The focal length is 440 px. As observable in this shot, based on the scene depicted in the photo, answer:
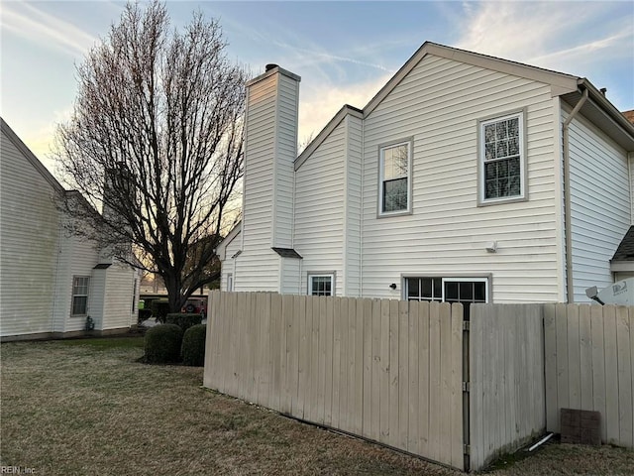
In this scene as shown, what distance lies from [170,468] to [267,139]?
315 inches

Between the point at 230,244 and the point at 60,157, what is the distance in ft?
23.2

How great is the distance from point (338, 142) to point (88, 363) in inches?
309

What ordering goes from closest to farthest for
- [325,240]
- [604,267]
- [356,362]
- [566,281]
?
[356,362], [566,281], [604,267], [325,240]

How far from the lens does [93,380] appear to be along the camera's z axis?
8.48m

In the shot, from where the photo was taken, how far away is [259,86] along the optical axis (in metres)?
11.2

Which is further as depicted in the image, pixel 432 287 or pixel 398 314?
pixel 432 287

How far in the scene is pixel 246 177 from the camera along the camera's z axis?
36.8 feet

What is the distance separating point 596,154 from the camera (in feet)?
26.6

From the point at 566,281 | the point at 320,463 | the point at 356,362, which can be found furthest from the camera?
the point at 566,281

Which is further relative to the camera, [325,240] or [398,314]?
[325,240]

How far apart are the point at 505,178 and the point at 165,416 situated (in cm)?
667

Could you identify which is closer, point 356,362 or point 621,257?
point 356,362

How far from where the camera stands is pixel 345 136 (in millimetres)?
9805

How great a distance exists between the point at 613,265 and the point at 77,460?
9.12 meters

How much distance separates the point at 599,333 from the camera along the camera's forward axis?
5391 mm

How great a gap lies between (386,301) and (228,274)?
8382mm

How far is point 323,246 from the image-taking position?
10023 mm

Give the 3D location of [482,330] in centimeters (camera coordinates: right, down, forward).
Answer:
(172, 96, 454)

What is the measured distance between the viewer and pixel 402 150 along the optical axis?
9.29m

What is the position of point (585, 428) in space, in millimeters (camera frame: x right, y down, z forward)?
(3209, 2275, 5223)

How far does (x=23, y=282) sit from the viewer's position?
1520 centimetres

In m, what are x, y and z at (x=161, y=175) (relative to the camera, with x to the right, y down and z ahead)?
(-5.20, -2.11, 14.70)
